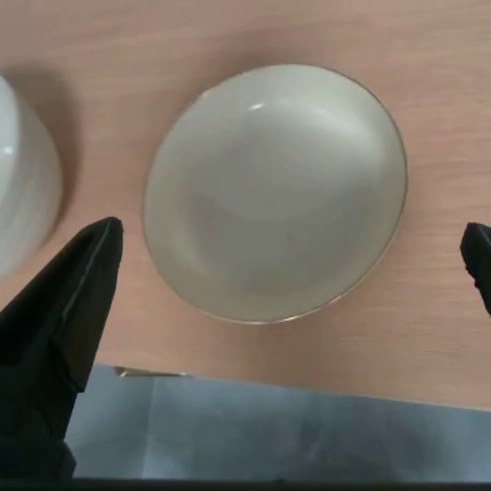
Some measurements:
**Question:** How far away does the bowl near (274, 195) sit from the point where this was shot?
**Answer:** around 25.8cm

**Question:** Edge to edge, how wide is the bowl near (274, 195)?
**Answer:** around 14.5cm

